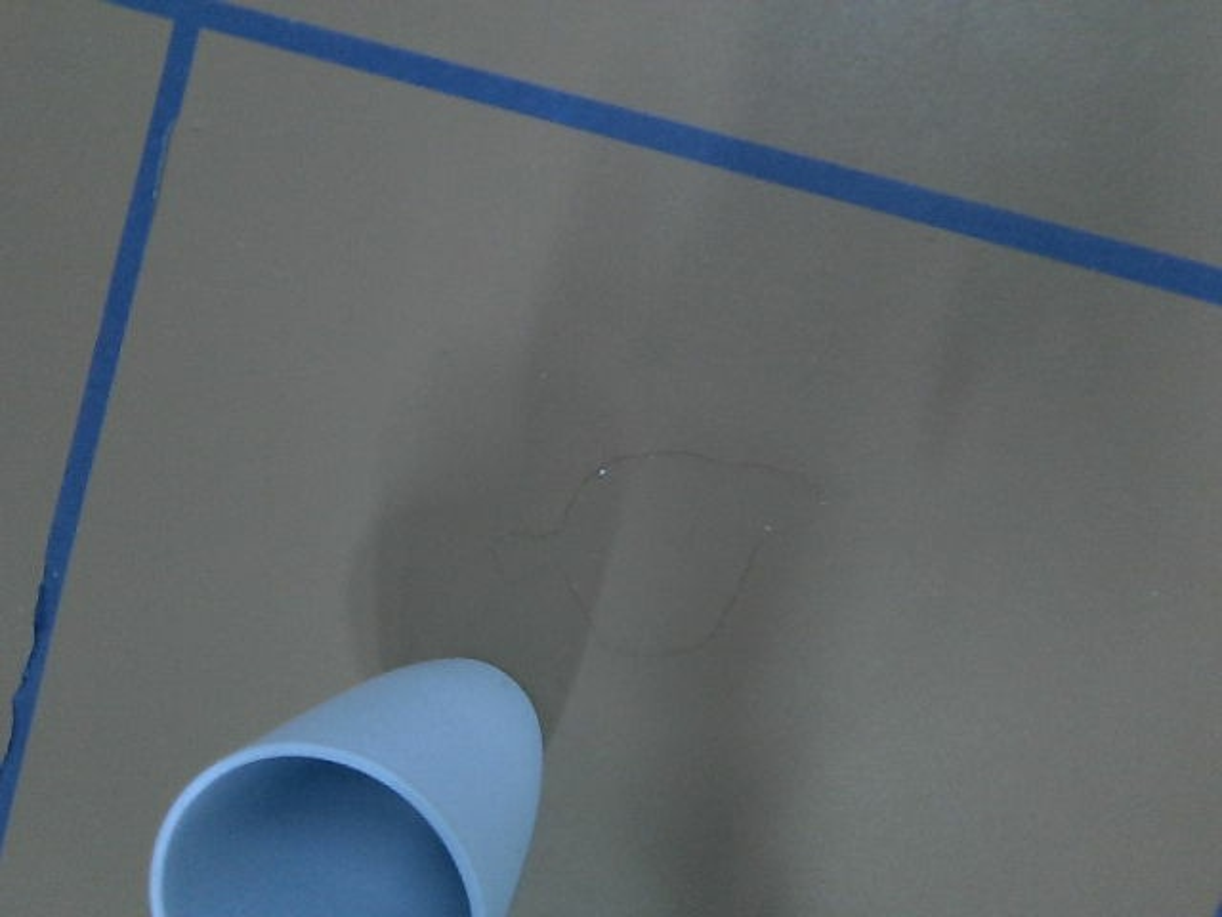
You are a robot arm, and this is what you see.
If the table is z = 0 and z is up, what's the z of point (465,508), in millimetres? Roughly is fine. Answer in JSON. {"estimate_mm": 0}
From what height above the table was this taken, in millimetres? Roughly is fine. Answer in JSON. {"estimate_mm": 281}
